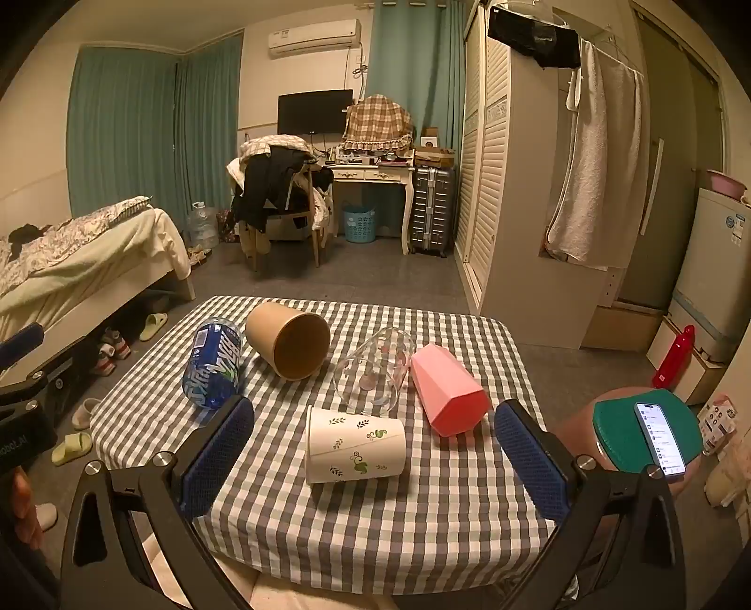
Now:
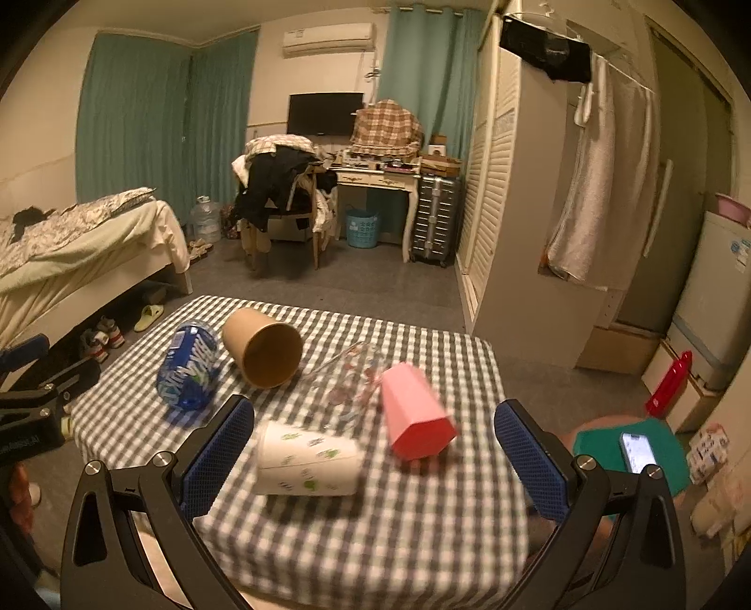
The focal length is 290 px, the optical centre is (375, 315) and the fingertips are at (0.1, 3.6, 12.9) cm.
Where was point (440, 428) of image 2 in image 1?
[476, 402]
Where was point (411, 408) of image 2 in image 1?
[447, 384]
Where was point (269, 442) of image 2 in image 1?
[317, 428]
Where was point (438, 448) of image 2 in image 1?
[475, 421]
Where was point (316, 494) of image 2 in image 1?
[367, 476]
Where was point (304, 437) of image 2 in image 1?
[351, 419]
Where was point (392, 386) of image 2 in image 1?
[425, 366]
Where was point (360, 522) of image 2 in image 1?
[409, 501]
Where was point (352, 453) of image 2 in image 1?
[399, 432]
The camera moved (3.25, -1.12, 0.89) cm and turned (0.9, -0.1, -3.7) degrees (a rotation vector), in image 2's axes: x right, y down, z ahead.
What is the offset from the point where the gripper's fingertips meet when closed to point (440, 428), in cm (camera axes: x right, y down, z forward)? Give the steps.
In image 1: (476, 402)
Lens distortion: too large to triangulate
Depth ≈ 25.4 cm
Right of the camera ≈ 6.1 cm
Down from the camera ≈ 10.7 cm
Offset = (right, down, depth) - fingertips = (6.1, 10.7, 25.4) - (0.1, 3.6, 12.9) = (6.0, 7.1, 12.5) cm
Between the fingers? no
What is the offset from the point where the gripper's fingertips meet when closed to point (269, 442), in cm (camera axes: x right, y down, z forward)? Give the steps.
In image 1: (317, 428)
Lens distortion: too large to triangulate
Depth ≈ 20.1 cm
Right of the camera ≈ -8.3 cm
Down from the camera ≈ 10.0 cm
Offset = (right, down, depth) - fingertips = (-8.3, 10.0, 20.1) - (0.1, 3.6, 12.9) = (-8.4, 6.4, 7.2) cm
Between the fingers? no
